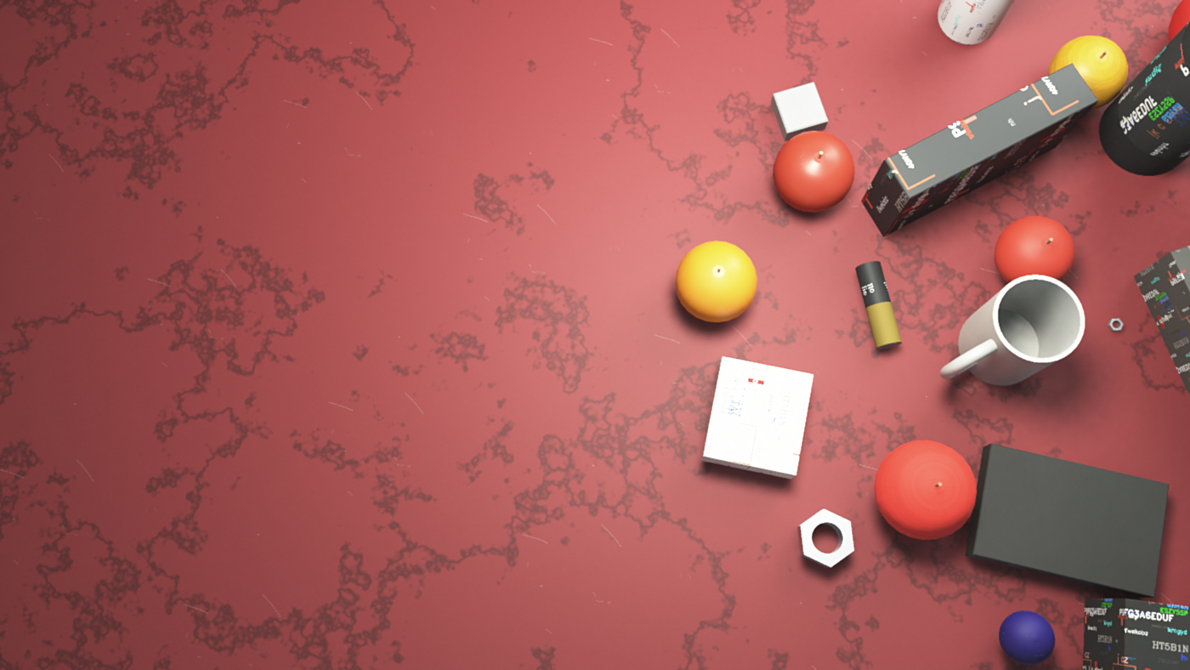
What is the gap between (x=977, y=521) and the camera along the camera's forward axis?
864 mm

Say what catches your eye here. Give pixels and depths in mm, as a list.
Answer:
- box [1068, 520]: 859 mm
- battery [878, 305]: 906 mm

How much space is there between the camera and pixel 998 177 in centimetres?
94.6

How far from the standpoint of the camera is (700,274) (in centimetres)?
87.8

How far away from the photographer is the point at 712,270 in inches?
34.50

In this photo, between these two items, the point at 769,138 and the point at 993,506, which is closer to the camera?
the point at 993,506

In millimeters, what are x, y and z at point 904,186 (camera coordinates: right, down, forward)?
(236, -113, 851)

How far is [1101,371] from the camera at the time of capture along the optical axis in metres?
0.91

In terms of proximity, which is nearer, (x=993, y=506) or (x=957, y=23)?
(x=993, y=506)

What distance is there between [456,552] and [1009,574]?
0.44 meters

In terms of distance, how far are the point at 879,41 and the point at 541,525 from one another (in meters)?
0.51

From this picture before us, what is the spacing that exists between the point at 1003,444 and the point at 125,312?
73.8 centimetres

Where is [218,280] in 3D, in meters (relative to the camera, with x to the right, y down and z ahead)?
(-0.322, -0.047, 0.955)

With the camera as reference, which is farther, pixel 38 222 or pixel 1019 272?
pixel 38 222

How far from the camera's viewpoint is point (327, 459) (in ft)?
3.00

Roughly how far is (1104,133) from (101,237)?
0.86m

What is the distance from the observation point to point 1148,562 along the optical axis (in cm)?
85.0

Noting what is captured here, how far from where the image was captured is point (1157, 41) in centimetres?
97.1
